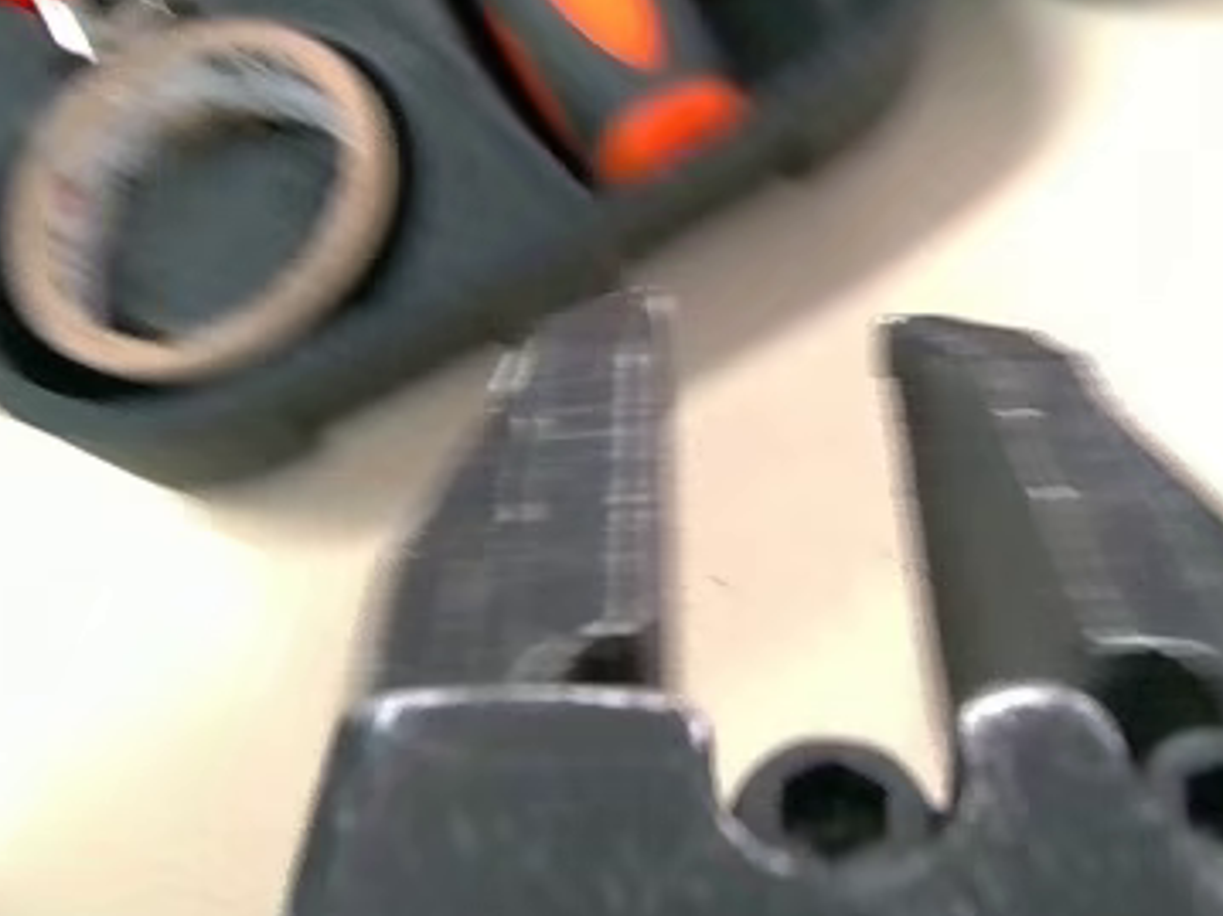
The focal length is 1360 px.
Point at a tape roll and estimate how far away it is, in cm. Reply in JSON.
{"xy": [206, 76], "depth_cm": 18.2}
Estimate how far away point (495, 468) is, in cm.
8.5
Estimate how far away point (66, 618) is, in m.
0.173
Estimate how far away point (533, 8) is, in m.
0.178
